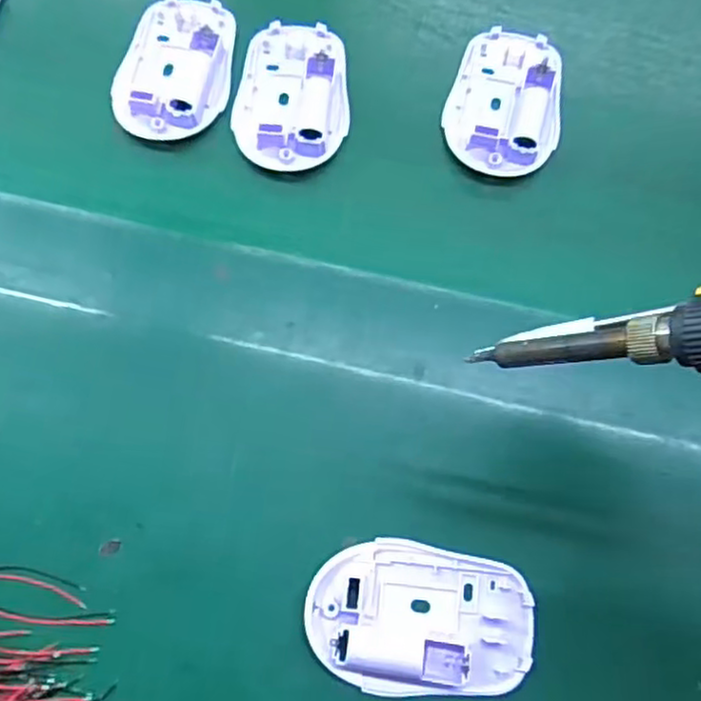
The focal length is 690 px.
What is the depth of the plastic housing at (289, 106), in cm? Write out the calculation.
Endpoints: (289, 24), (289, 173)
True span ≈ 8.2 cm
Span in the image = 173 - 24 = 149 px
Distance from the camera = focal length * true span / span in the image = 690 * 8.2 / 149 = 38.0 cm
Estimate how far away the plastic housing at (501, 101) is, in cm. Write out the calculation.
Endpoints: (498, 26), (498, 178)
True span ≈ 8.4 cm
Span in the image = 178 - 26 = 152 px
Distance from the camera = focal length * true span / span in the image = 690 * 8.4 / 152 = 38.1 cm
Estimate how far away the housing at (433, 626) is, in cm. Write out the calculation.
Endpoints: (303, 616), (534, 616)
True span ≈ 10.0 cm
Span in the image = 534 - 303 = 231 px
Distance from the camera = focal length * true span / span in the image = 690 * 10.0 / 231 = 29.9 cm
